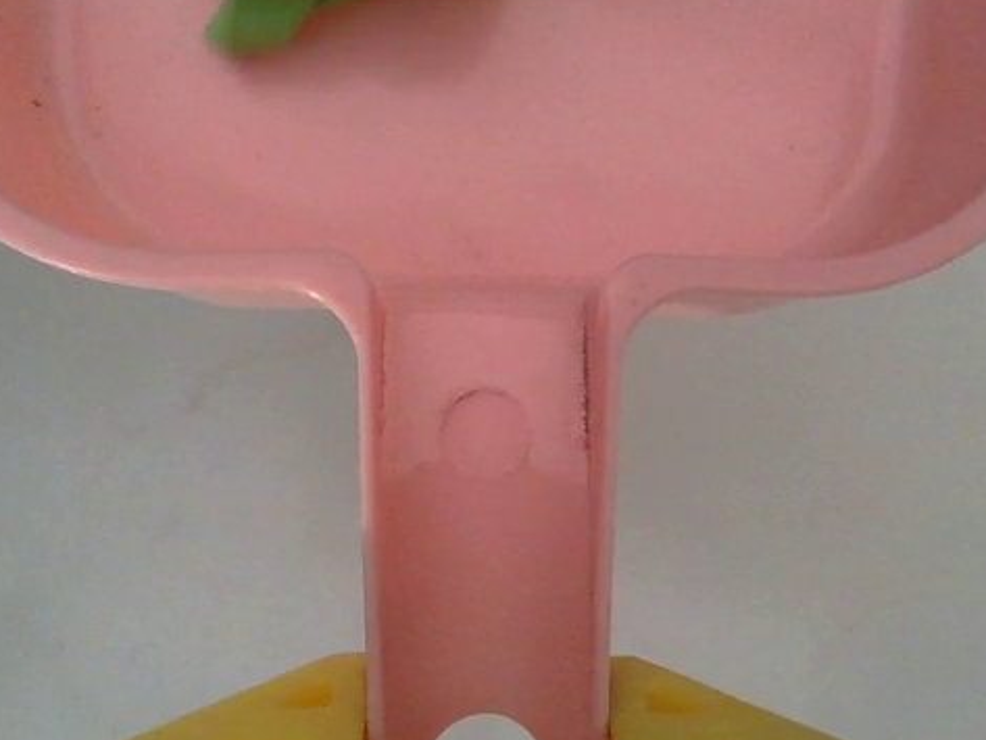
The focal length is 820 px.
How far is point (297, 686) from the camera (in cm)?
8.2
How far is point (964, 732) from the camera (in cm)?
24.6
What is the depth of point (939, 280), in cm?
29.1
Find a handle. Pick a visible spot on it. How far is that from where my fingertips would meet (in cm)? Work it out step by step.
Where the fingertips would meet: pixel (493, 699), depth ≈ 9.4 cm
Handle: pixel (488, 397), depth ≈ 8.0 cm
Ahead = object depth - fingertip depth = 8.0 - 9.4 = -1.4 cm
Right of the fingertips ≈ -0.1 cm
Down from the fingertips ≈ -3.5 cm
Straight-line distance = √(ahead² + right² + down²) = √((-1.4)² + (-0.1)² + (-3.5)²) = 3.8 cm
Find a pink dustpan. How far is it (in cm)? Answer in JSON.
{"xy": [705, 105], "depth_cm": 11.9}
